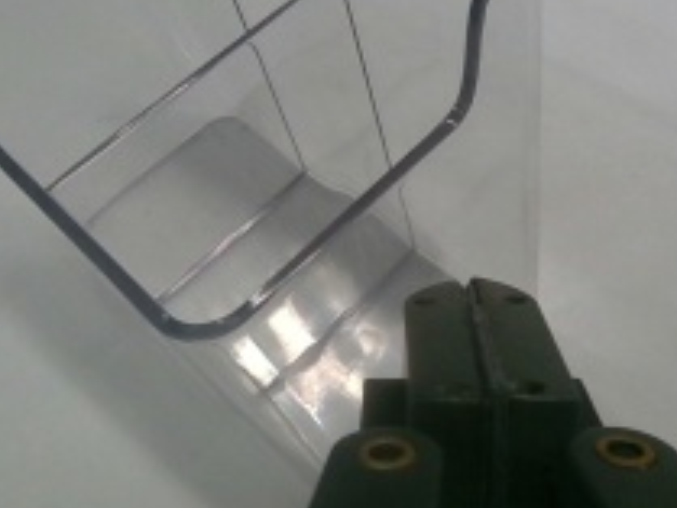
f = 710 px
- Can you tell me whether point column 542, row 376 or point column 17, row 393 is closer to the camera?
- Point column 542, row 376
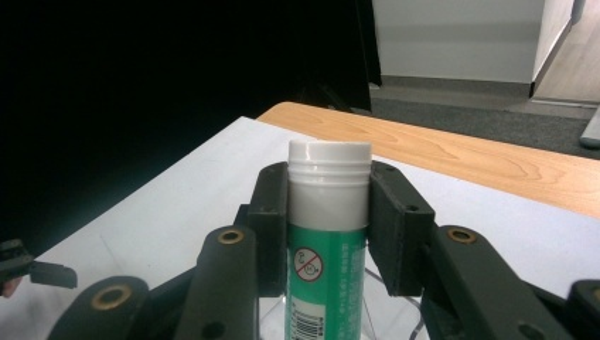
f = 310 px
- Can you tell me whether point column 500, row 78 or point column 549, row 131 is closer to the camera?
- Point column 549, row 131
